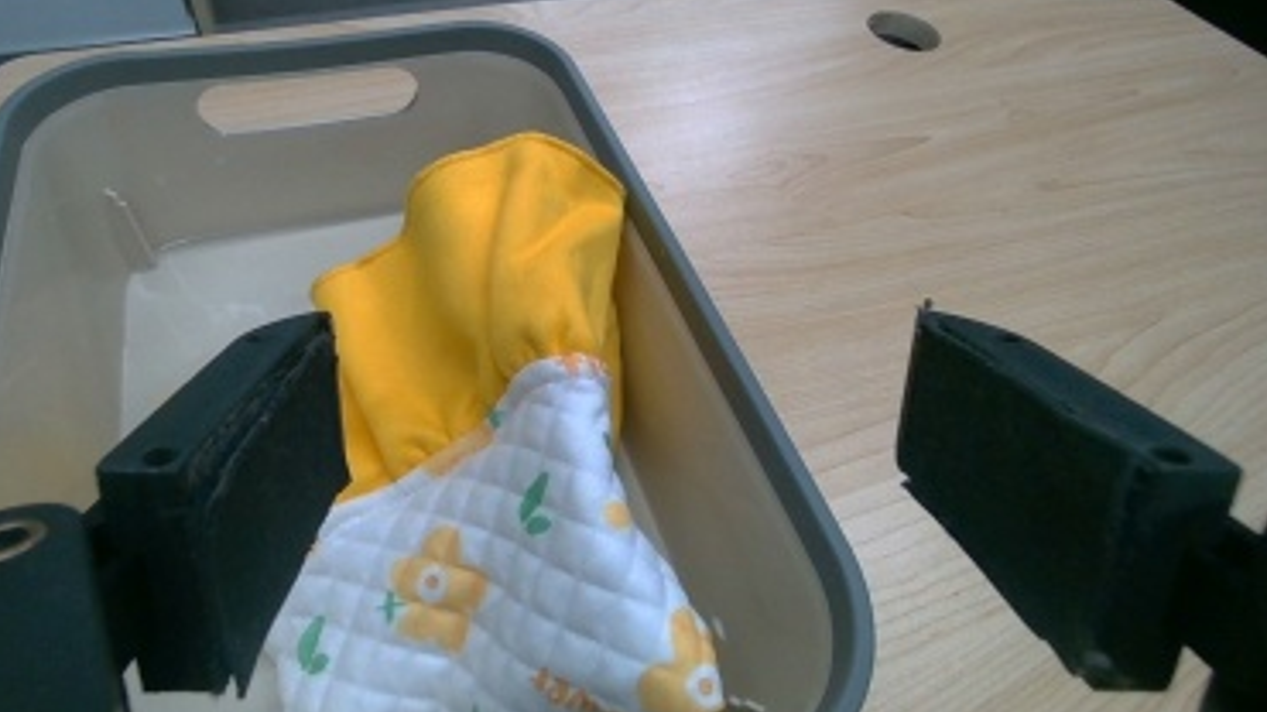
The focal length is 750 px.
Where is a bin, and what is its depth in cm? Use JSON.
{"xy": [193, 176], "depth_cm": 29.6}
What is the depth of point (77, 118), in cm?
25.8
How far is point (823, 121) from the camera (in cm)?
42.3
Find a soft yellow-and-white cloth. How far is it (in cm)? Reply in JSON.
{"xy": [487, 607], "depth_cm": 18.5}
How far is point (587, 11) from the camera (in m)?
0.48
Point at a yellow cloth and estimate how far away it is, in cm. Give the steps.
Position in the image: (477, 299)
Edge pixels: (431, 166), (496, 397)
Size in pixels = √((496 − 431)² + (397 − 166)²) = 240 px
Physical size ≈ 7.2 cm
Distance from the camera = focal length × physical size / size in pixels = 750 × 7.2 / 240 = 22.5 cm
